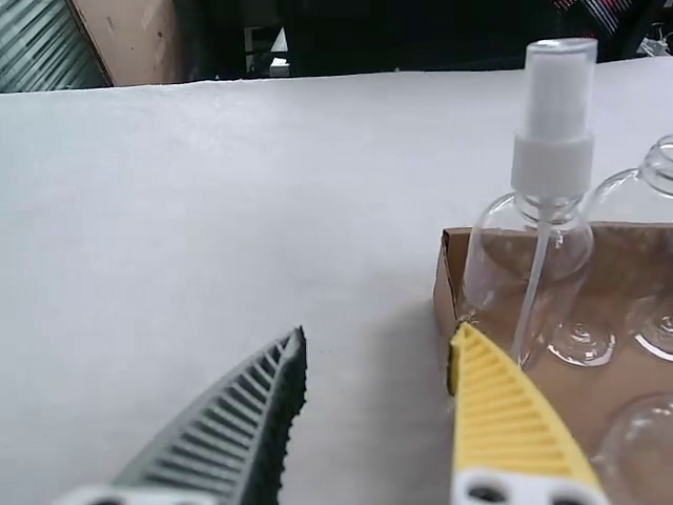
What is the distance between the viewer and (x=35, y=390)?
23.3 centimetres

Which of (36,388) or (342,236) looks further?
(342,236)

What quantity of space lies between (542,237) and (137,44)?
1.147 metres

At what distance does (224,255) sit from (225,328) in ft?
0.177

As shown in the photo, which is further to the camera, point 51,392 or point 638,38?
point 638,38

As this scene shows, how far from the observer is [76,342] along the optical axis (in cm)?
25.1

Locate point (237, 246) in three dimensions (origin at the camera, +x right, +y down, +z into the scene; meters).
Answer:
(-0.062, -0.005, 0.295)

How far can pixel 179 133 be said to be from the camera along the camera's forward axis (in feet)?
1.240

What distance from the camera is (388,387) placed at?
229mm

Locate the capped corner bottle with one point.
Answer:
(532,254)

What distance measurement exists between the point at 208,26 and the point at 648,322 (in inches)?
60.22

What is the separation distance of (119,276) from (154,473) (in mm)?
227

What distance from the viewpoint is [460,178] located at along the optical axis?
1.094 feet

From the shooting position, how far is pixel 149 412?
0.735ft

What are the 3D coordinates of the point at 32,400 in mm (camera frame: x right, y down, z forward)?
(-147, 70, 230)

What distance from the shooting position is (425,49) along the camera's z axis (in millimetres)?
584

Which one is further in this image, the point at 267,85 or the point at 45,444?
the point at 267,85

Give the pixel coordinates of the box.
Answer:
[450,277]

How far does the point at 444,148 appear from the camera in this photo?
0.356m
